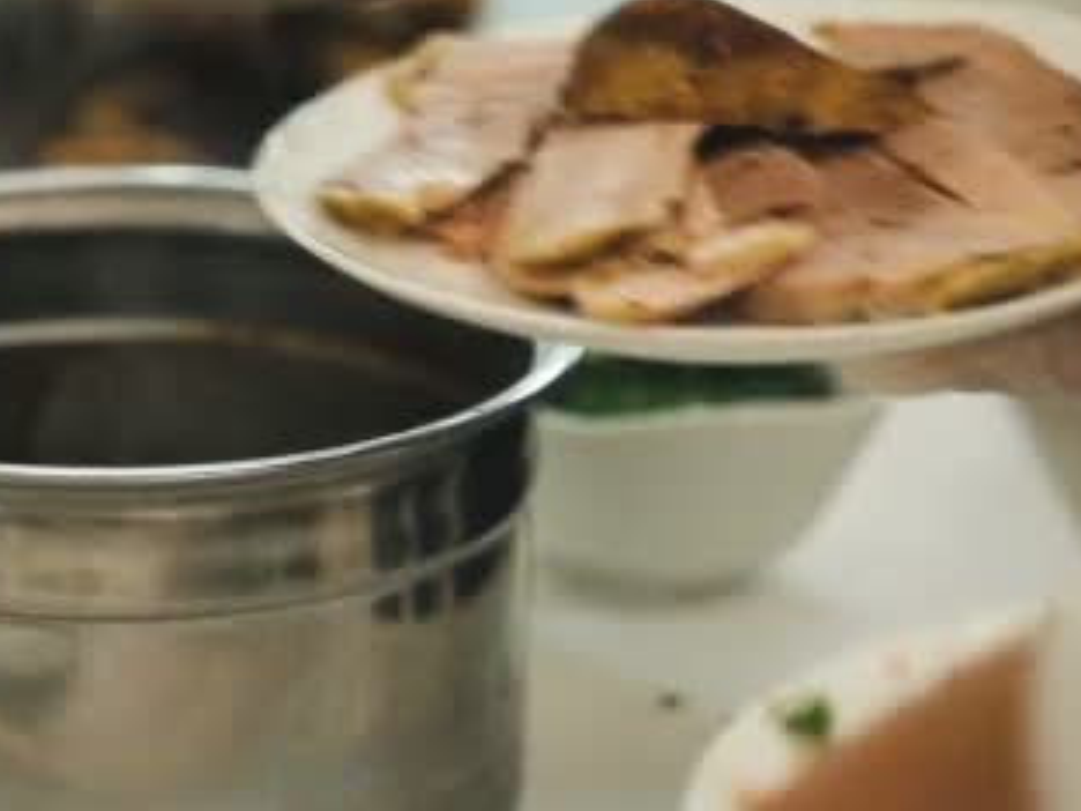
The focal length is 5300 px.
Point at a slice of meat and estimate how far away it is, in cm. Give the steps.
Position in the image: (725, 74)
Edges: (576, 53), (923, 105)
Span in pixels = sqrt((923 - 576)**2 + (105 - 53)**2) = 351 px
Real span ~ 9.0 cm
Distance from the camera = focal length * real span / span in pixels = 5300 * 9.0 / 351 = 135.9 cm
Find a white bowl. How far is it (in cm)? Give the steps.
Position in the image: (691, 486)
Edges: (538, 521), (878, 417)
Span in pixels = sqrt((878 - 538)**2 + (521 - 417)**2) = 356 px
Real span ~ 10.1 cm
Distance from the camera = focal length * real span / span in pixels = 5300 * 10.1 / 356 = 150.4 cm
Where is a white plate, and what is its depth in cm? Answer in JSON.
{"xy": [1072, 43], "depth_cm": 142.0}
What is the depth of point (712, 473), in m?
1.50
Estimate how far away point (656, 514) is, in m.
1.51
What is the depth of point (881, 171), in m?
1.36
